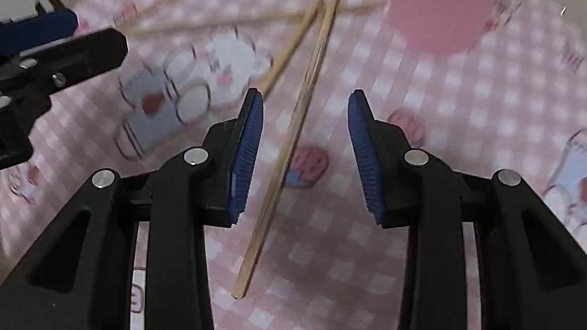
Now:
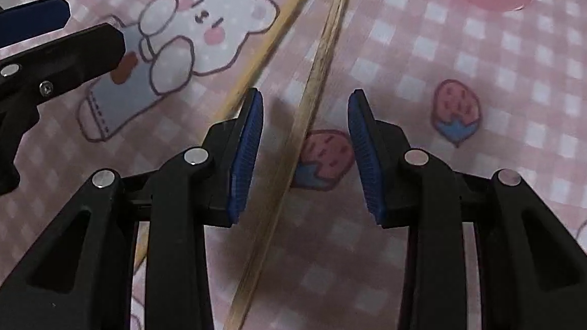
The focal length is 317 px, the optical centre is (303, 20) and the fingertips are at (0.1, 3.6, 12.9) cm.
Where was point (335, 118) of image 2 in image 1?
[314, 138]
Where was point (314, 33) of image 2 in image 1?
[298, 79]
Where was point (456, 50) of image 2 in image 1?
[406, 89]
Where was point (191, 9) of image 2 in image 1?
[206, 59]
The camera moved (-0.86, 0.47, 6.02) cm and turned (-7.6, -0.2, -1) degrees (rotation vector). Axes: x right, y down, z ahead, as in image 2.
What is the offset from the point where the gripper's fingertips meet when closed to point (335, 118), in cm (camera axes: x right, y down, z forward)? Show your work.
In image 1: (314, 138)
Lens distortion: too large to triangulate
Depth ≈ 13.8 cm
Right of the camera = (x − centre x) × depth / focal length = (335 − 303) × 13.8 / 317 = 1.4 cm
Down from the camera = (y − centre y) × depth / focal length = (118 − 20) × 13.8 / 317 = 4.3 cm
From the fingertips = (right, down, depth) − fingertips = (1.4, 4.3, 13.8) − (0.1, 3.6, 12.9) = (1.3, 0.7, 0.9) cm
Is that point where the fingertips would close? maybe
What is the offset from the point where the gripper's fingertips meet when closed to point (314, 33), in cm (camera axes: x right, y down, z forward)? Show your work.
In image 1: (298, 79)
Lens distortion: small
Without the rotation = (298, 79) rotated by (7.6, 0.2, 1) degrees = (299, 36)
Shift in x = 299 − 314 = -15 px
Pixels from centre = 299 − 303 = -4 px
Depth = (focal length × move right − pixels from centre × move ahead) / shift = (317 × (-0.86) − (-4) × 6.02) / (-15) = (-272.62 − (-24.08)) / (-15) = -248.54 / (-15) = 16.6 cm
Right of the camera = (x − centre x) × depth / focal length = (314 − 303) × 16.6 / 317 = 0.6 cm
Down from the camera = (y − centre y) × depth / focal length = (33 − 20) × 16.6 / 317 = 0.7 cm
From the fingertips = (right, down, depth) − fingertips = (0.6, 0.7, 16.6) − (0.1, 3.6, 12.9) = (0.5, -2.9, 3.7) cm
Is that point where the fingertips would close? no
